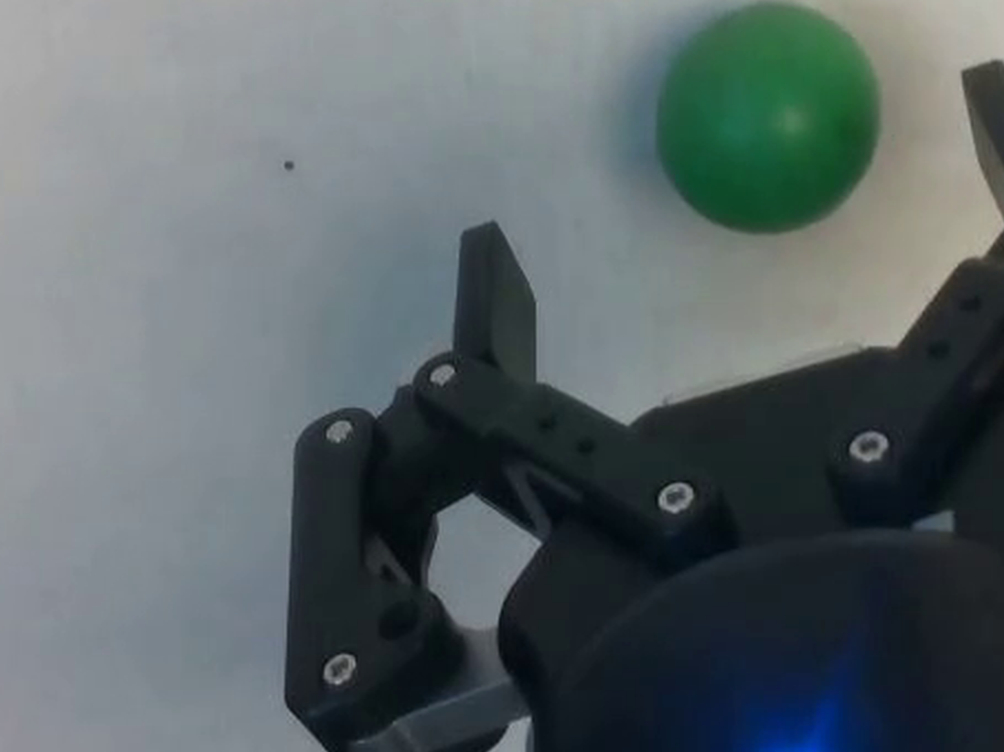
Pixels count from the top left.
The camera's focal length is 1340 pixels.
**Question:** Determine the physical width of the ball. Use inches. Just the number.
**Answer:** 1.6

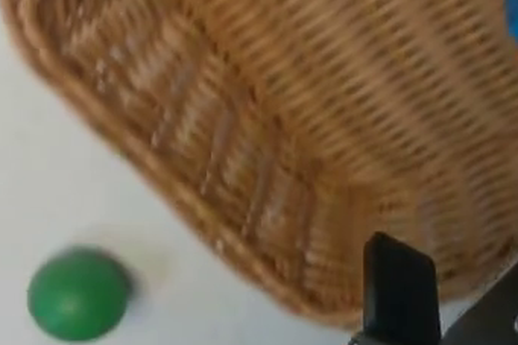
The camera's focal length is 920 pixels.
**Question:** Determine the physical width of the green ball. Use inches. Just the number.
**Answer:** 1.7

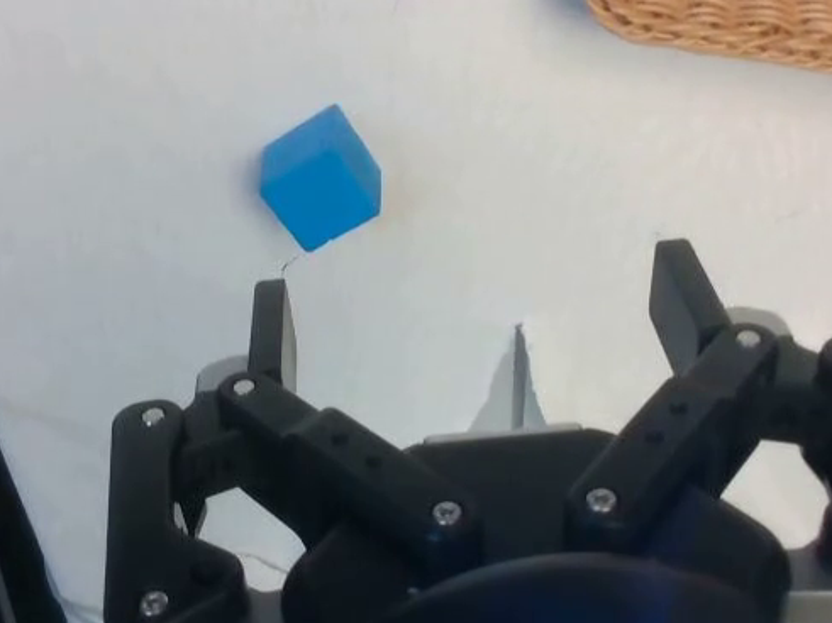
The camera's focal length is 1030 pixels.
**Question:** Determine the physical width of the blue cube. Use inches. Just the number.
**Answer:** 2.6

